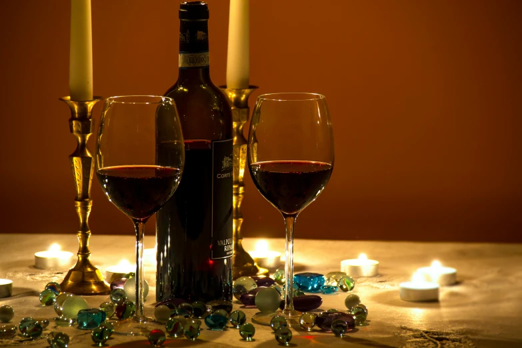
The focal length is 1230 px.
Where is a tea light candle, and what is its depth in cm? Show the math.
Pixel: (53, 258)
Edge pixels: (35, 260), (72, 257)
Size in pixels = √((72 - 35)² + (260 - 257)²) = 37 px
Physical size ≈ 4.0 cm
Depth = focal length × physical size / size in pixels = 1230 × 4.0 / 37 = 133.0 cm
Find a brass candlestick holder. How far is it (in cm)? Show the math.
Pixel: (83, 202)
Edge pixels: (80, 102), (85, 294)
Size in pixels = √((85 - 80)² + (294 - 102)²) = 192 px
Physical size ≈ 19.3 cm
Depth = focal length × physical size / size in pixels = 1230 × 19.3 / 192 = 123.6 cm
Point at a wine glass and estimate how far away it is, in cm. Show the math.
Pixel: (139, 171)
Edge pixels: (137, 333), (139, 95)
Size in pixels = √((139 - 137)² + (333 - 95)²) = 238 px
Physical size ≈ 20.6 cm
Depth = focal length × physical size / size in pixels = 1230 × 20.6 / 238 = 106.5 cm
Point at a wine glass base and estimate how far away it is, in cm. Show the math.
Pixel: (269, 316)
Edge pixels: (252, 318), (300, 316)
Size in pixels = √((300 - 252)² + (318 - 316)²) = 48 px
Physical size ≈ 4.4 cm
Depth = focal length × physical size / size in pixels = 1230 × 4.4 / 48 = 112.8 cm
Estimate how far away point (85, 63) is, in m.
1.239
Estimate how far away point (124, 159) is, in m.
1.059
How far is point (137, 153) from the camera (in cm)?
105.9
